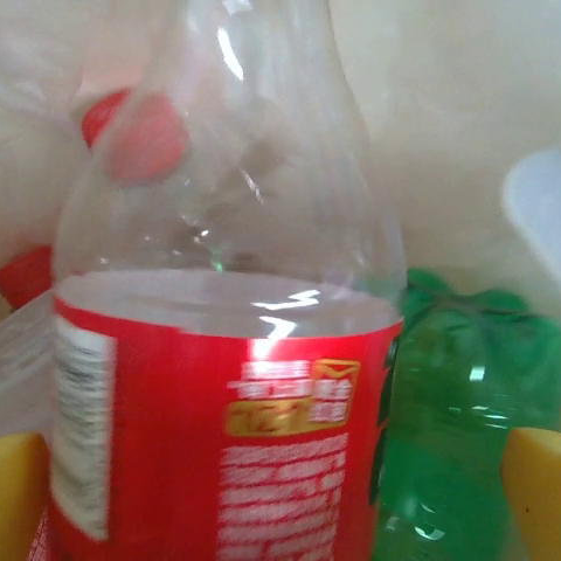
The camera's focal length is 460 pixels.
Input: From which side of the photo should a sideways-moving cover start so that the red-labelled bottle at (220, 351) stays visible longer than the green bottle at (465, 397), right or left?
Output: right
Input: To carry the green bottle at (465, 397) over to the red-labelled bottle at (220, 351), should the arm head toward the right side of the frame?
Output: no
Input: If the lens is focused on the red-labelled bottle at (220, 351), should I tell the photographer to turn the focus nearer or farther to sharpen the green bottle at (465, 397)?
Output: farther
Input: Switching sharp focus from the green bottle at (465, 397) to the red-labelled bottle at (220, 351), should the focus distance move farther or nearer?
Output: nearer
